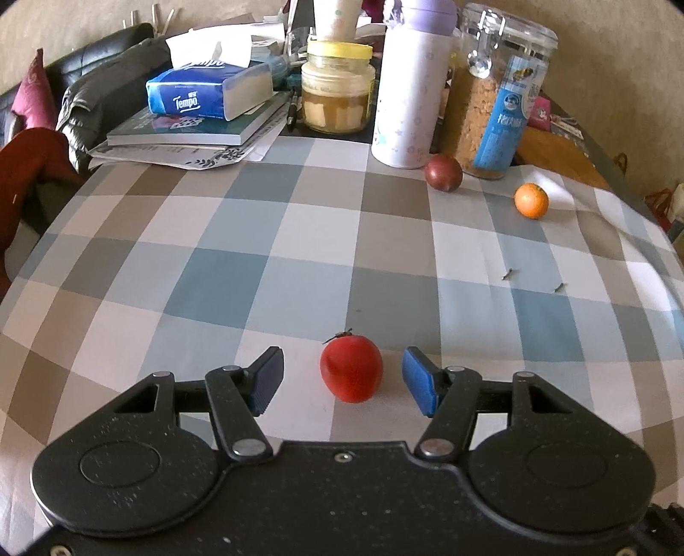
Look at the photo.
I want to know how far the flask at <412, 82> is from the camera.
25.4 centimetres

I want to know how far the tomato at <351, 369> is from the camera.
16.1 centimetres

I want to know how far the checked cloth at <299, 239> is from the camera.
25.4 centimetres

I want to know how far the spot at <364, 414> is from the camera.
17.3 centimetres

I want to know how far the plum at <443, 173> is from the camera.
28.8 centimetres

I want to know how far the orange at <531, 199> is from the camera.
28.2 centimetres

